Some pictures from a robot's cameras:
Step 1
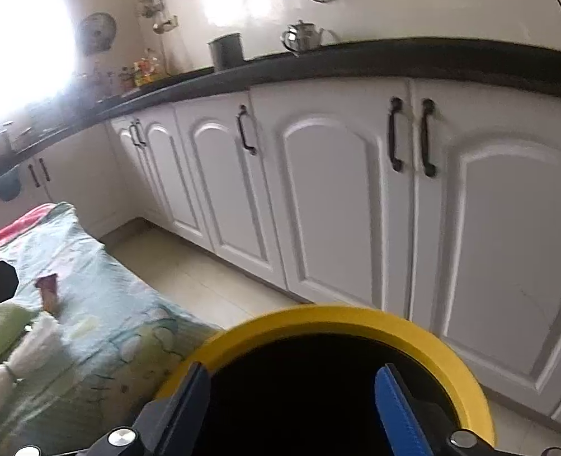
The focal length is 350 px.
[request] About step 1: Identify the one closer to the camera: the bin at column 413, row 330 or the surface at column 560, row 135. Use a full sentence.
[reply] Out of the bin at column 413, row 330 and the surface at column 560, row 135, closest to the camera is the bin at column 413, row 330.
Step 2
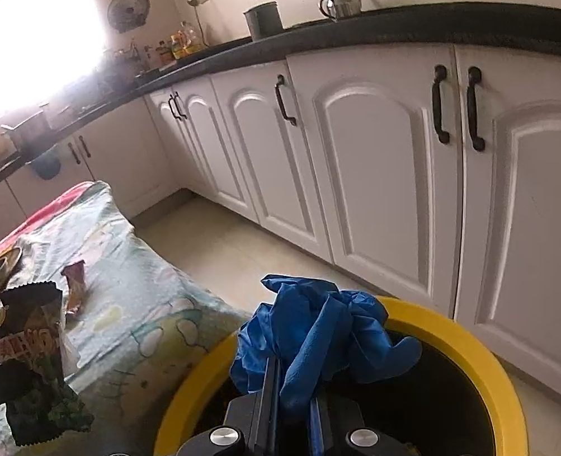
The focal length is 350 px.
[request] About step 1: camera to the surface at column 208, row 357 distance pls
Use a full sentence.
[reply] Looking through the camera, the surface at column 208, row 357 is about 29.7 centimeters away.
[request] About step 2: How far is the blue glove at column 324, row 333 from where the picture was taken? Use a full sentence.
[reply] From where the picture was taken, the blue glove at column 324, row 333 is about 10.9 centimeters away.
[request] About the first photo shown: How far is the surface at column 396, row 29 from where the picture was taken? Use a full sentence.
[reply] The estimated depth of the surface at column 396, row 29 from the camera is 95.1 centimeters.
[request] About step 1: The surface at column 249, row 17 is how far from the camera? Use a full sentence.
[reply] In camera coordinates, the surface at column 249, row 17 has a depth of 135.7 centimeters.
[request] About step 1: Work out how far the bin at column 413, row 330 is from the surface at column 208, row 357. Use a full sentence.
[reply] The segment joining the bin at column 413, row 330 and the surface at column 208, row 357 has a length of 18.9 centimeters.
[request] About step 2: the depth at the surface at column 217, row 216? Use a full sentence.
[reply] Seen from the camera, the surface at column 217, row 216 lies at a depth of 167.7 centimeters.
